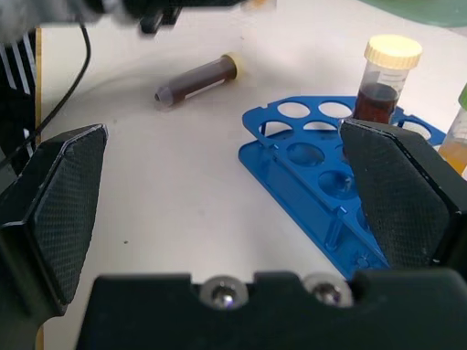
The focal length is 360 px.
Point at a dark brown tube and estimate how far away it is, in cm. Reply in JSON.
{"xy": [196, 79], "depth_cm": 39.1}
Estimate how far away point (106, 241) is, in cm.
25.8
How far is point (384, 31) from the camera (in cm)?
55.2
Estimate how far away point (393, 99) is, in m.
0.256
